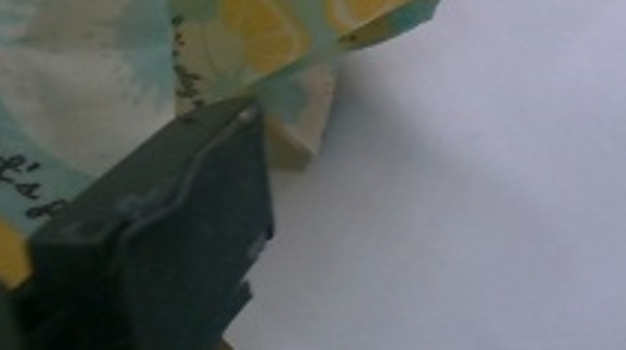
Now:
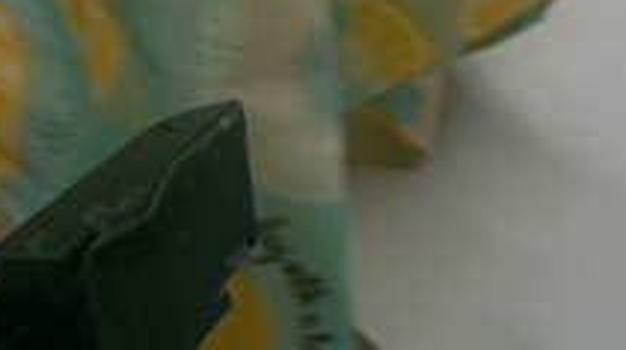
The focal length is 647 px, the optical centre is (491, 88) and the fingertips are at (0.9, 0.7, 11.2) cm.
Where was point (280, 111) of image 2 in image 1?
[93, 79]
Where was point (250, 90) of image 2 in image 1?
[53, 52]
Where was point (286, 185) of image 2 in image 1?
[103, 165]
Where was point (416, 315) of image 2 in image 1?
[291, 321]
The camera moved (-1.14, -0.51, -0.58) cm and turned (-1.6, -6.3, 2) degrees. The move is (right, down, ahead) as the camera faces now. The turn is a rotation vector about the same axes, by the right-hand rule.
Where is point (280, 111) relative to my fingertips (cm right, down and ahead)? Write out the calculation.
In image 1: (93, 79)
Lens distortion: small
Without the rotation = (93, 79) rotated by (1.6, 6.3, -2) degrees = (185, 74)
Shift in x = 185 - 280 = -95 px
Pixels from centre = 185 - 491 = -306 px
Depth = (focal length × move right - pixels from centre × move ahead) / shift = (647 × (-1.14) - (-306) × (-0.58)) / (-95) = (-737.58 - 177.48) / (-95) = -915.06 / (-95) = 9.6 cm
Right of the camera = (x - centre x) × depth / focal length = (280 - 491) × 9.6 / 647 = -3.1 cm
Down from the camera = (y - centre y) × depth / focal length = (111 - 88) × 9.6 / 647 = 0.3 cm
Offset = (right, down, depth) - fingertips = (-3.1, 0.3, 9.6) - (0.9, 0.7, 11.2) = (-4.0, -0.4, -1.6) cm
Would closing now pinch that exact spot? maybe
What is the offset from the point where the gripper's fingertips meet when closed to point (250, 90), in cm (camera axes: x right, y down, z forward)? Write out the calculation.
In image 1: (53, 52)
Lens distortion: small
Without the rotation = (53, 52) rotated by (1.6, 6.3, -2) degrees = (148, 50)
Shift in x = 148 - 250 = -102 px
Pixels from centre = 148 - 491 = -343 px
Depth = (focal length × move right - pixels from centre × move ahead) / shift = (647 × (-1.14) - (-343) × (-0.58)) / (-102) = (-737.58 - 198.94) / (-102) = -936.52 / (-102) = 9.2 cm
Right of the camera = (x - centre x) × depth / focal length = (250 - 491) × 9.2 / 647 = -3.4 cm
Down from the camera = (y - centre y) × depth / focal length = (90 - 88) × 9.2 / 647 = 0.0 cm
Offset = (right, down, depth) - fingertips = (-3.4, 0.0, 9.2) - (0.9, 0.7, 11.2) = (-4.3, -0.7, -2.0) cm
Would closing now pinch that exact spot? maybe
